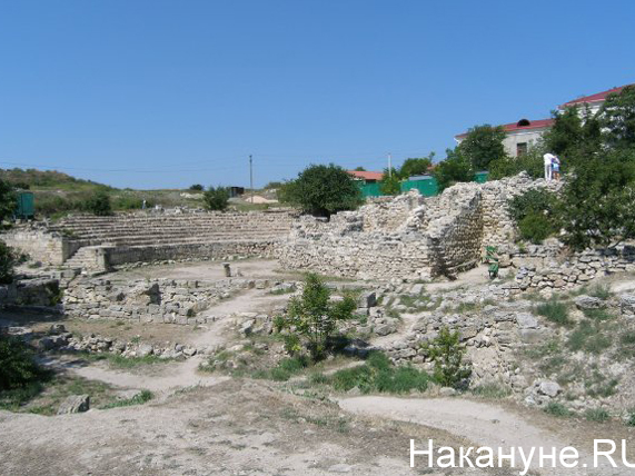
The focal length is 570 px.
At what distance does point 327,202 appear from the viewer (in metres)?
35.1

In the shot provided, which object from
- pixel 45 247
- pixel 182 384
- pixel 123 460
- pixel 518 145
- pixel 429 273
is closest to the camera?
pixel 123 460

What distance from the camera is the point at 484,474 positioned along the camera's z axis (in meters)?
5.85

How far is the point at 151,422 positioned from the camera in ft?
25.1

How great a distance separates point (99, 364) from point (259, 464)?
763 centimetres

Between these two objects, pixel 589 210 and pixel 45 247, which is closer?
pixel 589 210

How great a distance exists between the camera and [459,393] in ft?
29.8

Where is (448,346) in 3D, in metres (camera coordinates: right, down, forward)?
(2.34, 1.93, 10.12)

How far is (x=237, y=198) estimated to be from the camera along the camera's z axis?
178 feet

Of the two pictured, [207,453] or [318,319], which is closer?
[207,453]

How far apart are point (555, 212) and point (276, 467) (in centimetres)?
1280

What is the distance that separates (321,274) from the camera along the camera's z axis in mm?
21671

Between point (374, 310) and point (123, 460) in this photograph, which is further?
point (374, 310)

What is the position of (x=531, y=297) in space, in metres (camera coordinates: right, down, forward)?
(4.84, 1.35, 12.89)

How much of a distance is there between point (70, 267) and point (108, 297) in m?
9.84

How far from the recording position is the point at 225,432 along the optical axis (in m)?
7.25

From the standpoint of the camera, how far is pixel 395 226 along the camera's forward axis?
25568mm

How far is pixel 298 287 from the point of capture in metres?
18.1

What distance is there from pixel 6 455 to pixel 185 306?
9.38m

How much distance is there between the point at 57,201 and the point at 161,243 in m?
12.8

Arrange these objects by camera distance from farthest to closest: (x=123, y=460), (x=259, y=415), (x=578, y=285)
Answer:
1. (x=578, y=285)
2. (x=259, y=415)
3. (x=123, y=460)

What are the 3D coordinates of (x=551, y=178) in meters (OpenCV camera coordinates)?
(9.32, -2.37, 22.68)

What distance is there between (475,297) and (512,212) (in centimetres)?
914
